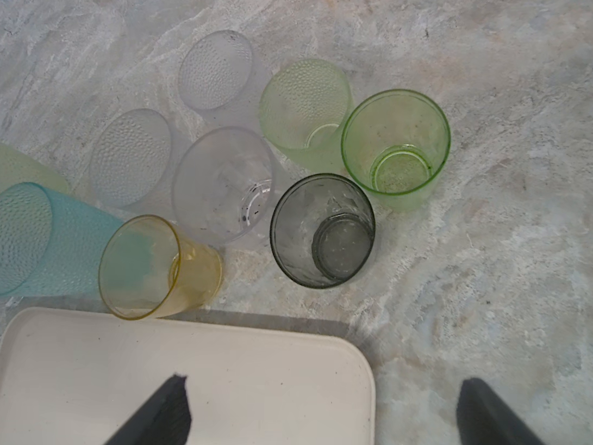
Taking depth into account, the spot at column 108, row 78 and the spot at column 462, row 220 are 17.5 in apart.
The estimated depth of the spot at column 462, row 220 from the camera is 11.4 in.
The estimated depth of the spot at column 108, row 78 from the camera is 18.4 in.
